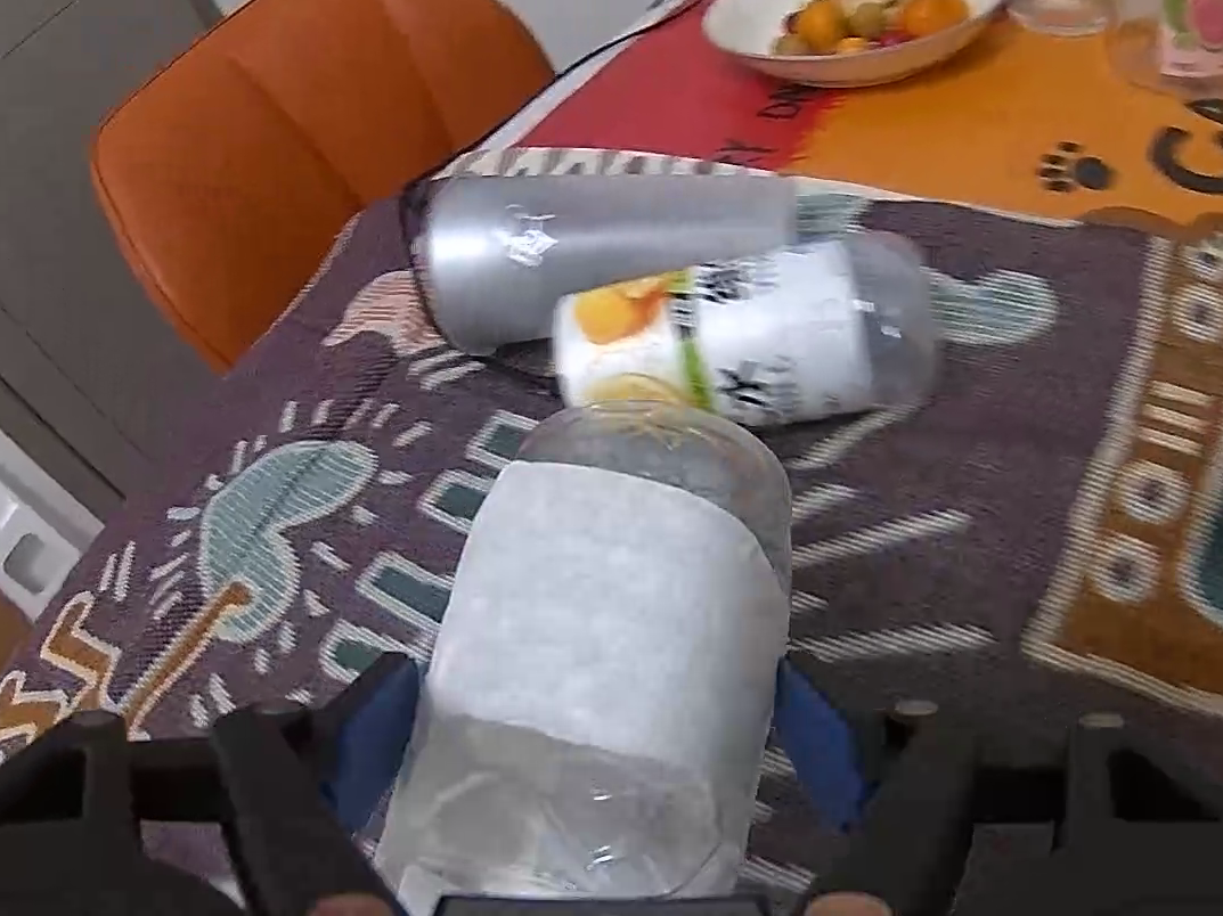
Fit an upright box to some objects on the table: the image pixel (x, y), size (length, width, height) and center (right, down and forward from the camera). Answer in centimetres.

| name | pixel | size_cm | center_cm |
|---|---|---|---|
| clear plastic bottle | [846, 324] | [12.9, 4.3, 5.9] | [5.1, -3.2, 29.1] |

